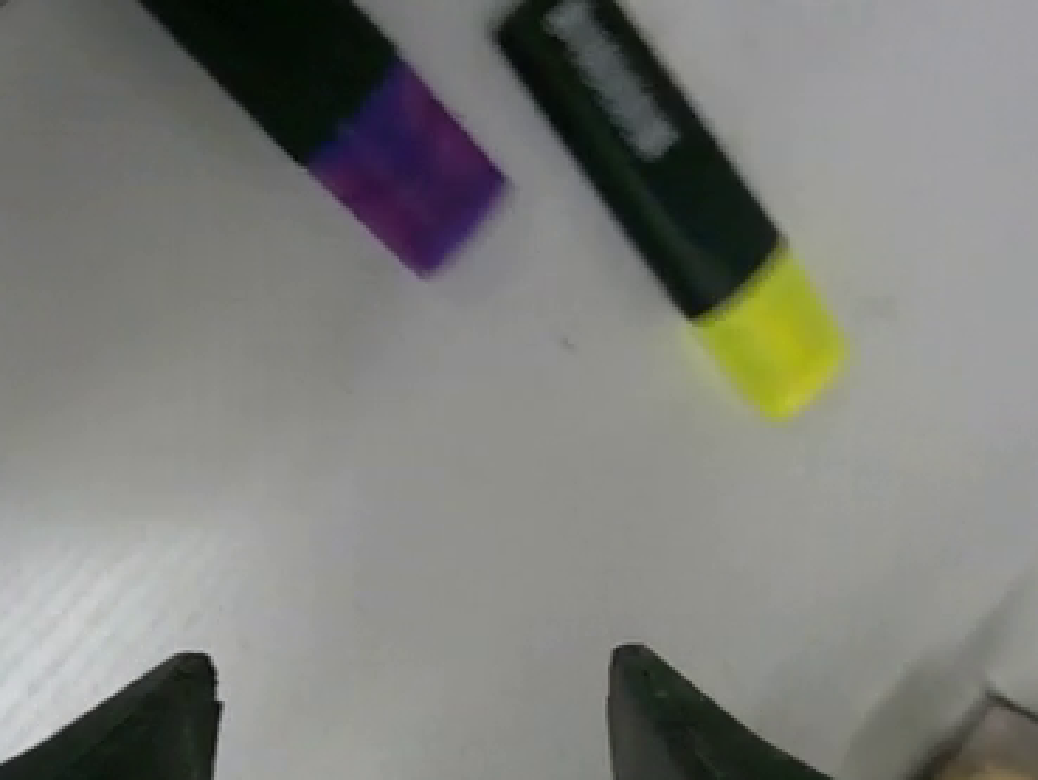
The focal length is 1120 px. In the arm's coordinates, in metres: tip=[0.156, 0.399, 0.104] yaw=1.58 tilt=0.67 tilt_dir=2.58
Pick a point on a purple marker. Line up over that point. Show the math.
Purple marker: pixel (279, 54)
Where the gripper would land: (257, 505)
Gap right in the picture ~ 0.005 m
Gap up in the picture ~ 0.082 m
Picture right, in the arm's axes = (cos(yaw), sin(yaw)) = (cos(1.58), sin(1.58)) = (-0.009, 1.000)
Picture up, in the arm's axes = (-sin(yaw), cos(yaw)) = (-1.000, -0.009)
Move = gap right * picture right + gap up * picture up = 0.005 * (-0.009, 1.000) + 0.082 * (-1.000, -0.009) = (-0.082, 0.004) m
New position = tip + move = (0.156, 0.399) + (-0.082, 0.004) = (0.074, 0.403) m
Length of the move = sqrt((-0.082)**2 + 0.004**2) = 0.082 m
Lined up before the move (within 0.02 m)? 0.082 >= 0.02, so no
